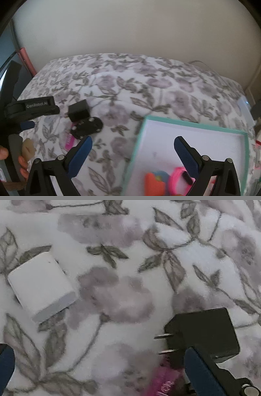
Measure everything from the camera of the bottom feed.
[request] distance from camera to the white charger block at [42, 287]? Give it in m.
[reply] 0.16 m
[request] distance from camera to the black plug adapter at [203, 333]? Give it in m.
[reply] 0.14 m
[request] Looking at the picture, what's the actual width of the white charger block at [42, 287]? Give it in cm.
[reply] 4 cm
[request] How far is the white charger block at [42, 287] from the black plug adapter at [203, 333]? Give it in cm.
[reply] 12 cm
